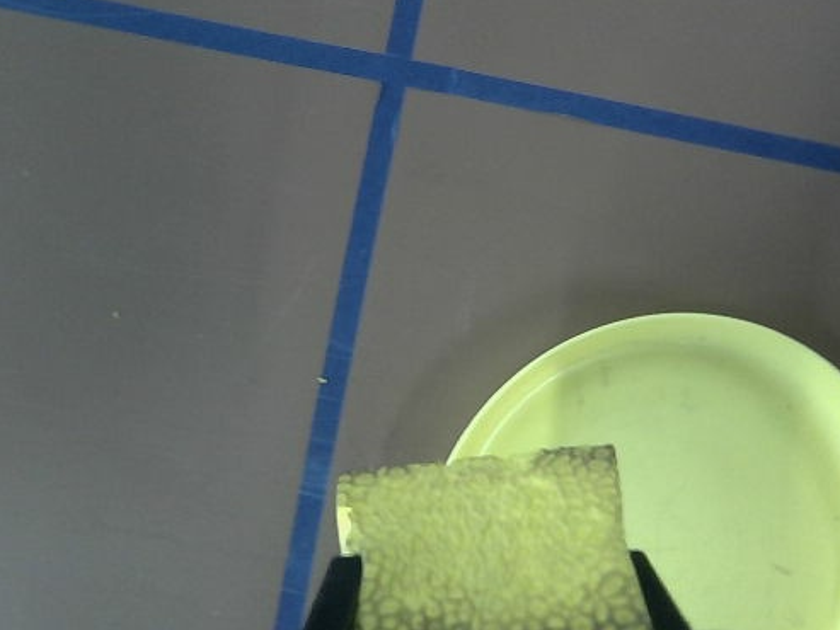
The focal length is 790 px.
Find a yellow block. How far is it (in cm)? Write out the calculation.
Pixel: (488, 567)
Edges: (356, 592), (637, 578)
Apparent size = sqrt((637 - 356)^2 + (592 - 578)^2) = 281 px
Actual size: about 5.0 cm
Distance = focal length * actual size / apparent size = 790 * 5.0 / 281 = 14.1 cm
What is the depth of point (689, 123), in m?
0.302
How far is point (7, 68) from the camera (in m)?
0.286
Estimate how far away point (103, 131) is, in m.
0.289
